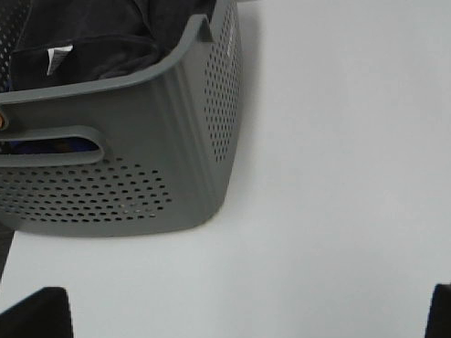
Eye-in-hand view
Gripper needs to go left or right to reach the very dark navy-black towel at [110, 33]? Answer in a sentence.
Relative to the gripper, the very dark navy-black towel at [110, 33] is on the left.
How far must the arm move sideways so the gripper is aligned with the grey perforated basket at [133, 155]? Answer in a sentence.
The off-center distance of the grey perforated basket at [133, 155] from the gripper centerline is 3.3 inches to the left.
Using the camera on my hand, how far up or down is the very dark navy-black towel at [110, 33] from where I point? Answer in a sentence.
In the wrist view, the vertical jog that puts the tool tip in line with the very dark navy-black towel at [110, 33] is 2.6 inches up.
